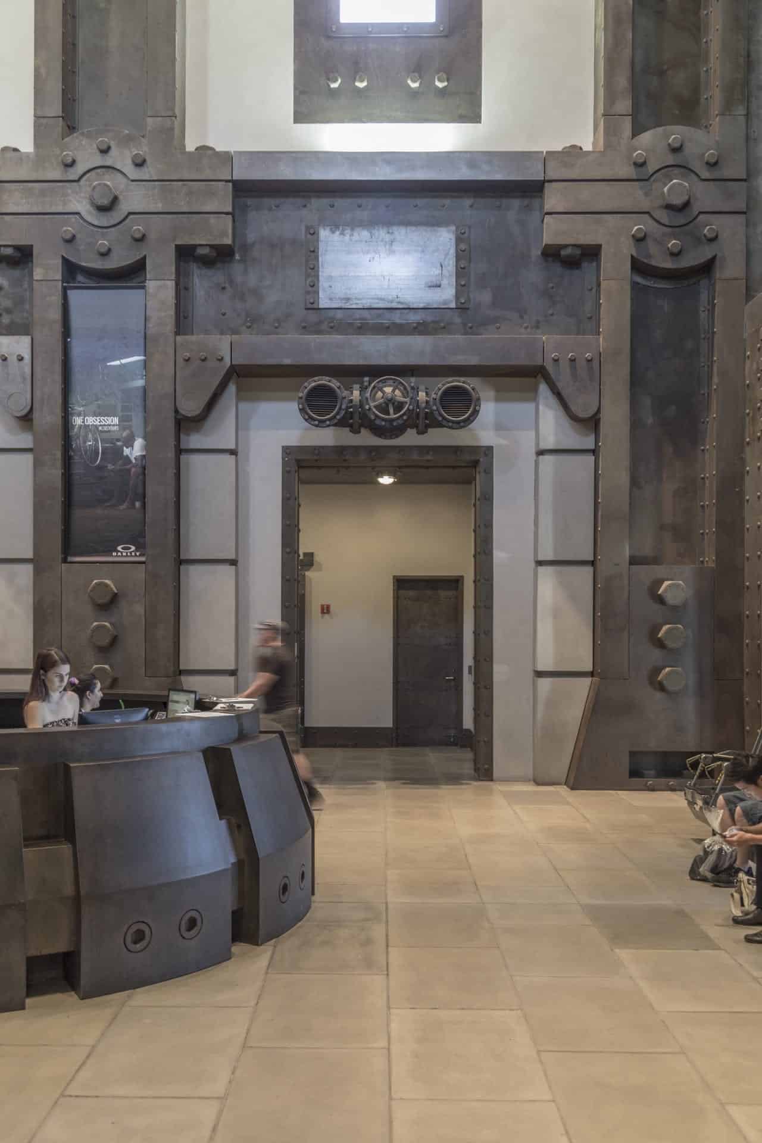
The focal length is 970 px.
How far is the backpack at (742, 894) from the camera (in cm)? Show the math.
Endpoints: (744, 872), (739, 917)
Physical size ≈ 27.1 cm
Size in the image = √((744 − 739)² + (917 − 872)²) = 45 px
Distance = focal length × physical size ÷ size in the image = 970 × 27.1 ÷ 45 = 584.2 cm
